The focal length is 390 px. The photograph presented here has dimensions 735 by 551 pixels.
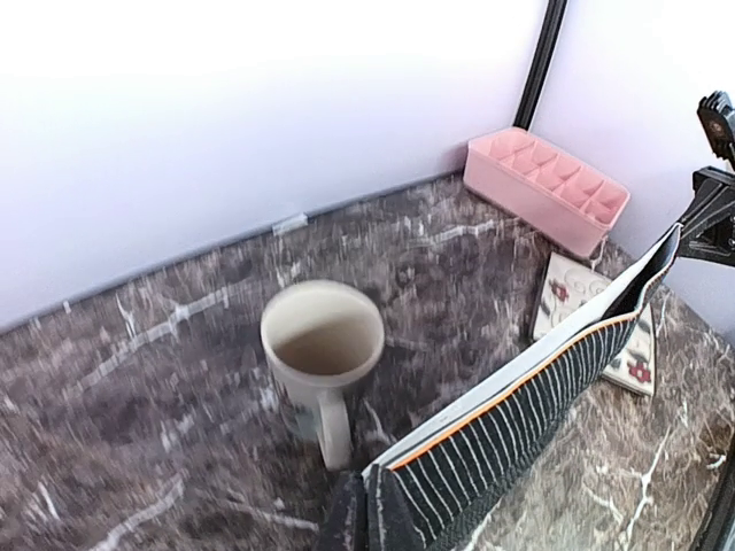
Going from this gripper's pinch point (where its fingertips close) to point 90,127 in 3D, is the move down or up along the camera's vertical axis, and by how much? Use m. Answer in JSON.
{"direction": "up", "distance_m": 0.223}

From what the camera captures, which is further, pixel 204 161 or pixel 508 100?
pixel 508 100

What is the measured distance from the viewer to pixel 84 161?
37.3 cm

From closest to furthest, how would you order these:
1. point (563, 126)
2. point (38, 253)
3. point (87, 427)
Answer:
1. point (87, 427)
2. point (38, 253)
3. point (563, 126)

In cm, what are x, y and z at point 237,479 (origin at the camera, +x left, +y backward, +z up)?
(11.2, -32.2, -18.8)

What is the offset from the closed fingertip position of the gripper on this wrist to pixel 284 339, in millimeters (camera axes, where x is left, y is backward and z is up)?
(59, -209, 6)

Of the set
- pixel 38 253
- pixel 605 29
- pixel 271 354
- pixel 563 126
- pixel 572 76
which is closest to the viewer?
pixel 271 354

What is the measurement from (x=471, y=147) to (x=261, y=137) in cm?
38.8

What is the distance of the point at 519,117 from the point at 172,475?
944 millimetres

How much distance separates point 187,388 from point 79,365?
0.478 ft

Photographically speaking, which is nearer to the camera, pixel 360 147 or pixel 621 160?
pixel 360 147

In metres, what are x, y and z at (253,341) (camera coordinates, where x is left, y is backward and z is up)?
(0.119, -0.436, -0.073)

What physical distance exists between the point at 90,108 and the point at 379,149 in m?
0.456

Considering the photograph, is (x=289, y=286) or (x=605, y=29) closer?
(x=289, y=286)

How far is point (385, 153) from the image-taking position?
0.662 meters

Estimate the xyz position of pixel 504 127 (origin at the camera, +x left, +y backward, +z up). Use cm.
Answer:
(-33.9, -82.3, 34.4)

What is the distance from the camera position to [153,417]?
1.150 feet

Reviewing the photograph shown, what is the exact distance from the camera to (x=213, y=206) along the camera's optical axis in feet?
1.731

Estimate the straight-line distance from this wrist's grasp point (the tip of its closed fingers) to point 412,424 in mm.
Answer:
312

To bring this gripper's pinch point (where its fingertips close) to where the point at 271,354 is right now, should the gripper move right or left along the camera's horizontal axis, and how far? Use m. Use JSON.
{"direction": "left", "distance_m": 0.062}

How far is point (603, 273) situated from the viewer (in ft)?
1.972

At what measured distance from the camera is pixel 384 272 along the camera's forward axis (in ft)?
1.774

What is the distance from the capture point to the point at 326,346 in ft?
1.106

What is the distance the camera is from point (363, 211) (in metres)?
0.641

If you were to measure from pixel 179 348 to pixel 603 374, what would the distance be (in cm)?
52.7

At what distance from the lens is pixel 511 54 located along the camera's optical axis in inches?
26.71

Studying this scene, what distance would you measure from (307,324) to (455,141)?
23.00 inches
